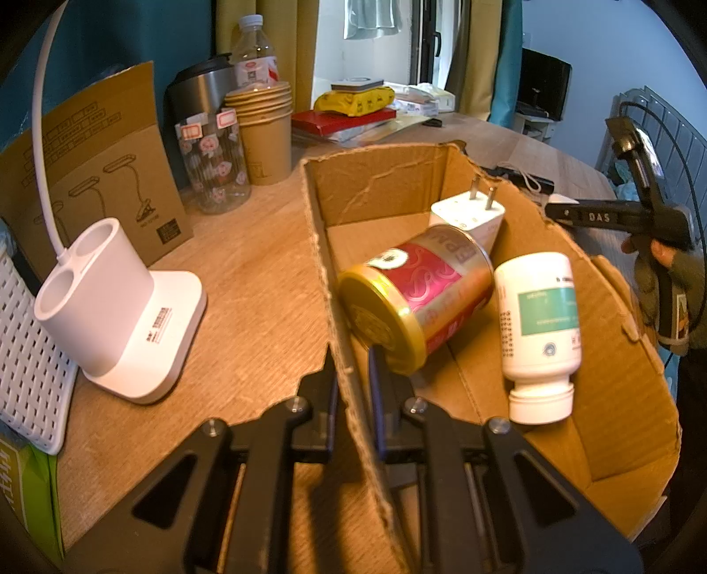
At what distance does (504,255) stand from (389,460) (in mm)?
148

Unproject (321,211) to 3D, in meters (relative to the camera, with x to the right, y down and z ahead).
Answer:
(-0.024, -0.059, 0.211)

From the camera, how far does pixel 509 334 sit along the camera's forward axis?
10.5 cm

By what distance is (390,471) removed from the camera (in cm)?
10.1

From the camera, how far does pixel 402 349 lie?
0.345ft

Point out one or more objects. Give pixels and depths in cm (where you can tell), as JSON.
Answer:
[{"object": "open cardboard box", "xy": [322, 247]}, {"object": "glass jar", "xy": [217, 163]}, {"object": "white pill bottle", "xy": [538, 322], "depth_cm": 9.4}, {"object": "printed cardboard sleeve", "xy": [102, 168]}, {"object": "white perforated basket", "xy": [26, 353]}, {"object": "white charger plug", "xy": [468, 217], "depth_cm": 13.5}]

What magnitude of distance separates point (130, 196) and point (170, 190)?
0.127 feet

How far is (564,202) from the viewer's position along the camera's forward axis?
22.8cm

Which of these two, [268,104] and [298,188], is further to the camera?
[298,188]

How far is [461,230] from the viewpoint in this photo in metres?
0.127

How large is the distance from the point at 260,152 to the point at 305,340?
21.8 cm

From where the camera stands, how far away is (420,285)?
10.5 centimetres

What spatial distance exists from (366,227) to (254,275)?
0.321 ft

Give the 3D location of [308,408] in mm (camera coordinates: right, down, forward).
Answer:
(-13, 38, 76)

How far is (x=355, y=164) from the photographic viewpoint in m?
0.190

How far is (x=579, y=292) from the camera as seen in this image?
0.102 metres

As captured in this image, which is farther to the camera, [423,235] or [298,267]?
[298,267]

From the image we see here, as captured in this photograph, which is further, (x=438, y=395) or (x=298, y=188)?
(x=298, y=188)
